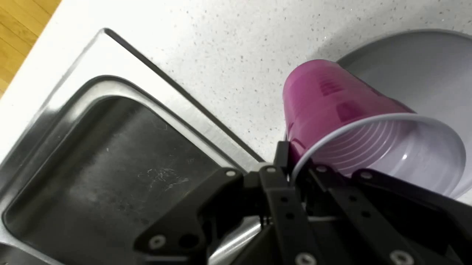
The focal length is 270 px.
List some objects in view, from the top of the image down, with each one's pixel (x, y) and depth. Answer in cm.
gray plate: [429, 71], 29.4 cm
stainless steel sink: [117, 143], 49.8 cm

